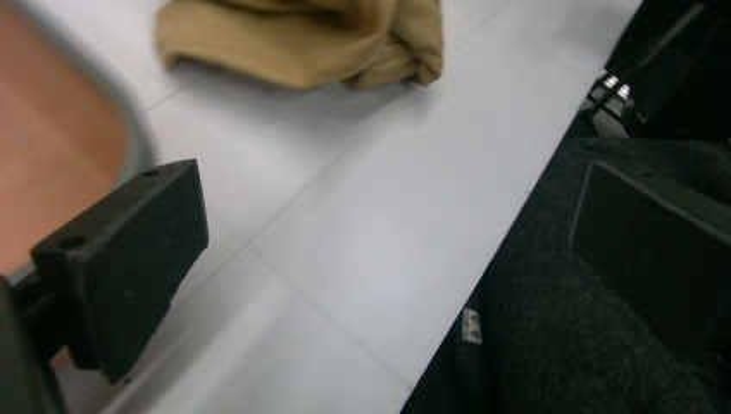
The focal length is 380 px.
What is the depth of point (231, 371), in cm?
16.3
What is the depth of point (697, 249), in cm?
6.3
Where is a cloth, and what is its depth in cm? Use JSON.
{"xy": [302, 43], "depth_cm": 20.5}
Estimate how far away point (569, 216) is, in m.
0.25
